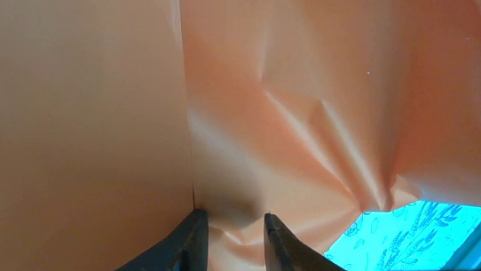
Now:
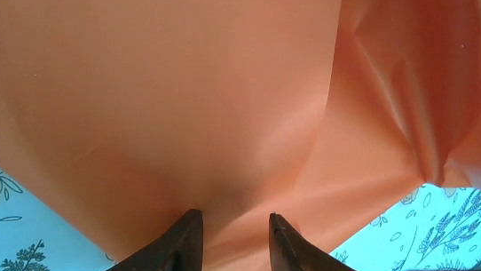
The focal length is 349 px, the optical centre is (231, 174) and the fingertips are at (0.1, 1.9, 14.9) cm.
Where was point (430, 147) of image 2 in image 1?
[366, 175]
